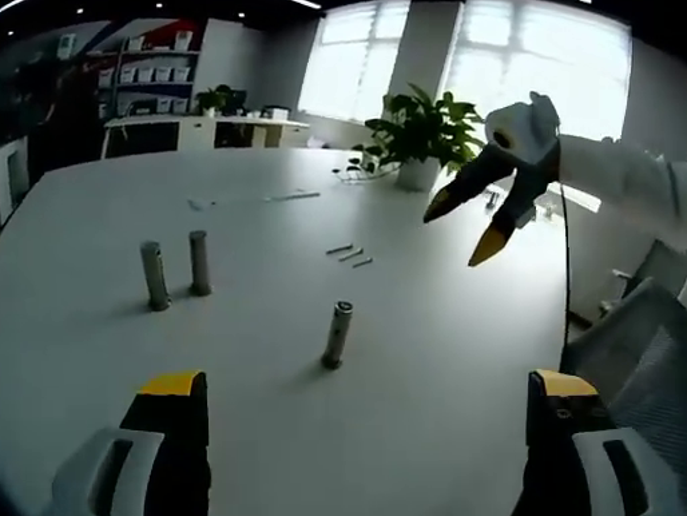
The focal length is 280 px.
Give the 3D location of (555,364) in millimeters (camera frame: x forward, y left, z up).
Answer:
(261, -260, -135)

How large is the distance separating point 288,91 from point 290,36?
1116 millimetres

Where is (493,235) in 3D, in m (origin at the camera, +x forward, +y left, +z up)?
(0.275, -0.162, 0.024)

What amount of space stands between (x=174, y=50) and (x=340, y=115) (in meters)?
3.19

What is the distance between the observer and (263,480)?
5.12 inches

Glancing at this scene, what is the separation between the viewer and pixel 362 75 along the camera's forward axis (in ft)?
9.87

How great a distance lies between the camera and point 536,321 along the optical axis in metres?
0.34

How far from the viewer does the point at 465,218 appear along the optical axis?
0.74m

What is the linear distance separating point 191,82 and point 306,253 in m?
5.06

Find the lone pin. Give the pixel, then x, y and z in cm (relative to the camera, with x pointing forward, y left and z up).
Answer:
(340, 334), at (21.0, 0.3, -5.8)

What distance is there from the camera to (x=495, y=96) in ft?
6.53

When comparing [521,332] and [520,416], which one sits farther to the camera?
[521,332]

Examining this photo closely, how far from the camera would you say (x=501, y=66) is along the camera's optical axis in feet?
6.05

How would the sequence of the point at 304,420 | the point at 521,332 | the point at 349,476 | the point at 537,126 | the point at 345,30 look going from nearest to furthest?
the point at 349,476 → the point at 304,420 → the point at 537,126 → the point at 521,332 → the point at 345,30

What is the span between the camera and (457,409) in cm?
20.2

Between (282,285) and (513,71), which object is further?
(513,71)

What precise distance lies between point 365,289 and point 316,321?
0.09 metres

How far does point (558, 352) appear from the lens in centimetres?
28.2
